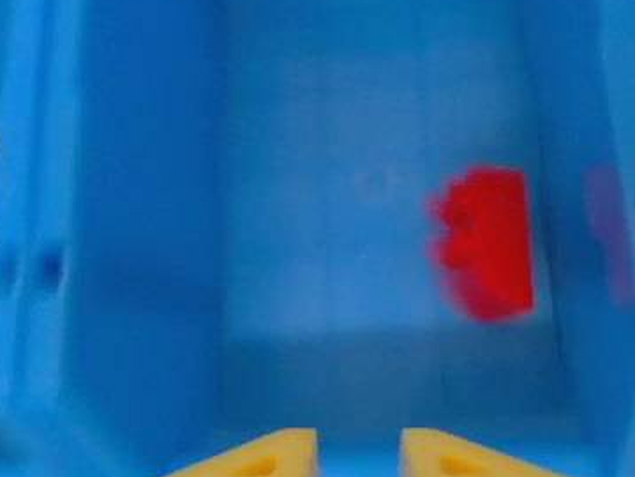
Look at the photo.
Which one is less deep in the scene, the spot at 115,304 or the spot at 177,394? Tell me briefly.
The spot at 115,304 is in front.
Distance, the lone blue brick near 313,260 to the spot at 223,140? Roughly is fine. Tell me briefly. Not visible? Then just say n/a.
n/a
